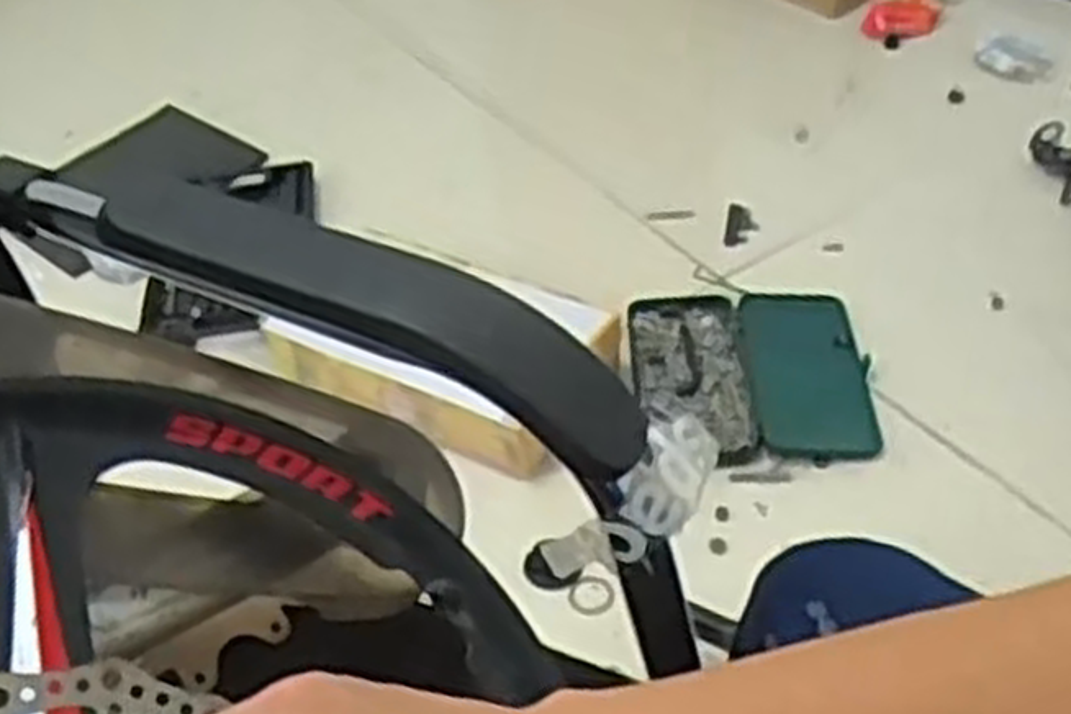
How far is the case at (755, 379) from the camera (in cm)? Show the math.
Endpoints: (629, 381), (868, 381)
True span ≈ 25.6 cm
Span in the image = 868 - 629 = 239 px
Focal length ≈ 1310 px
Distance = focal length * true span / span in the image = 1310 * 25.6 / 239 = 140.3 cm
